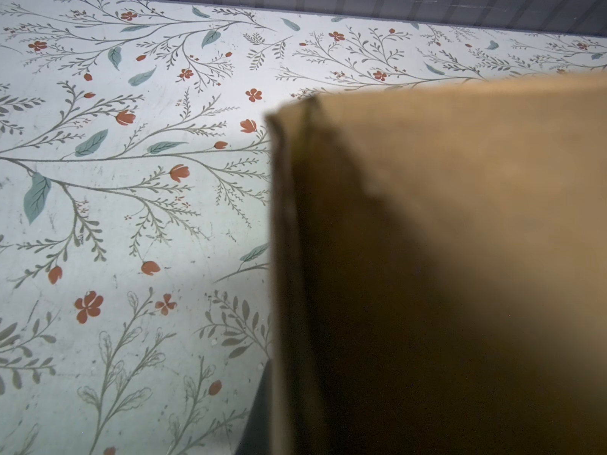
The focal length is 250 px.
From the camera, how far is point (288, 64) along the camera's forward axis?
0.904 feet

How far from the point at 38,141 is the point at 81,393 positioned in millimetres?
181

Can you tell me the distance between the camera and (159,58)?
9.70 inches

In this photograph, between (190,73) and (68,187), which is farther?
(190,73)

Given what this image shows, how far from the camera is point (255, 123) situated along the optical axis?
23.2cm

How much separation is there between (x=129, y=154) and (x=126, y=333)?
129 mm

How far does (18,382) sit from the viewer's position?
0.124 meters

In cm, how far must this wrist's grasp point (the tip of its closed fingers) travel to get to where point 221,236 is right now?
11.0

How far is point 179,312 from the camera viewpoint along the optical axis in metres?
0.154

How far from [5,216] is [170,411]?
0.166 metres

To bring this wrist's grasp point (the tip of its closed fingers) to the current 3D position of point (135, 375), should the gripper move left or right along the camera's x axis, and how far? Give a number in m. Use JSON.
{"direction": "left", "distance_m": 0.086}

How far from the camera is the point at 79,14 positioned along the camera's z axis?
0.828 feet

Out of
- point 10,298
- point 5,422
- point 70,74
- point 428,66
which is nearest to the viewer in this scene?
point 5,422

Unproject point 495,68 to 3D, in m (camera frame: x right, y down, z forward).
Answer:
(0.237, -0.186, 0.341)

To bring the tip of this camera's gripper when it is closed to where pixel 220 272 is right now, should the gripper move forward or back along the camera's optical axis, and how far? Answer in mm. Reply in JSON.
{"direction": "forward", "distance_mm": 76}

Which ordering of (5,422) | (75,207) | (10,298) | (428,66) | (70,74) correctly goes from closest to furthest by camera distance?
(5,422), (10,298), (75,207), (70,74), (428,66)

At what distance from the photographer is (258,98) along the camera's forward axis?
24.6 centimetres

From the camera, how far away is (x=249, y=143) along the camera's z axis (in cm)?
22.1

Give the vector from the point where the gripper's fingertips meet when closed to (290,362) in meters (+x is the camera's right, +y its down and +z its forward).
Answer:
(0.003, 0.005, 0.020)

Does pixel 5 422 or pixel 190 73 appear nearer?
pixel 5 422

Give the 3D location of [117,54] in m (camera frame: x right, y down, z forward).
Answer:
(-0.185, -0.161, 0.239)

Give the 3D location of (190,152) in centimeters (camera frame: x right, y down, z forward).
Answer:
(-9.5, -5.9, 20.6)

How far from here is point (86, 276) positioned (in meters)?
0.152

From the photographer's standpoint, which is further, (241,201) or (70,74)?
(70,74)

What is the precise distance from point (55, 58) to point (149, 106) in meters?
0.106

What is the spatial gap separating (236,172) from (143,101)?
11.1cm

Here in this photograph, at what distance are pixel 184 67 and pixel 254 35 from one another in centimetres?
9.2
